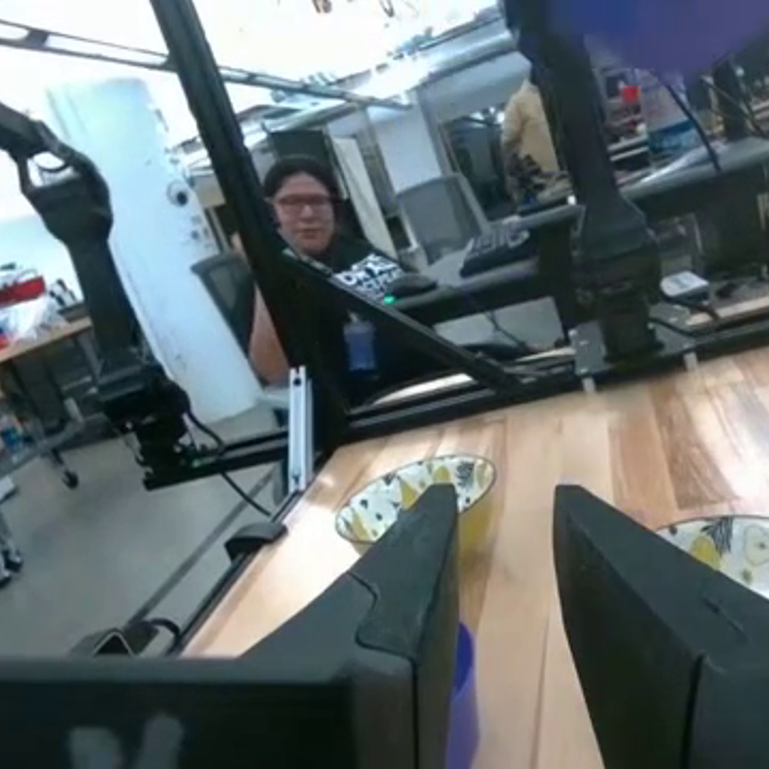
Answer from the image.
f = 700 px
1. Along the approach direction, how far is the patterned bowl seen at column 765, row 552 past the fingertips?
7 inches
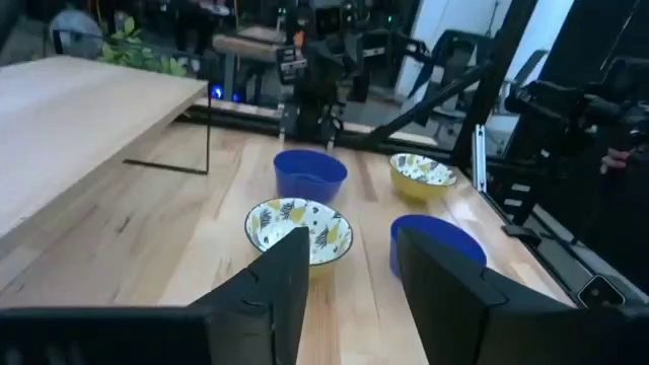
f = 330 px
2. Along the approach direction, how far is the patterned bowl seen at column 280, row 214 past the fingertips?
11 inches
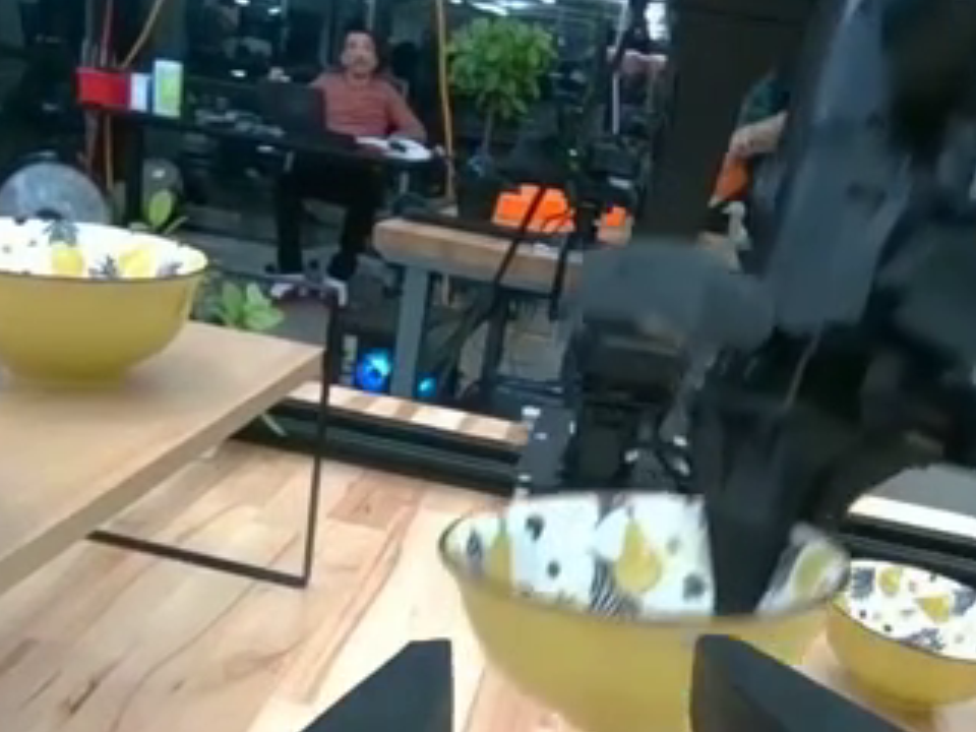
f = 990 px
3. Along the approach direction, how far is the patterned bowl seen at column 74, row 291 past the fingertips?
12 inches
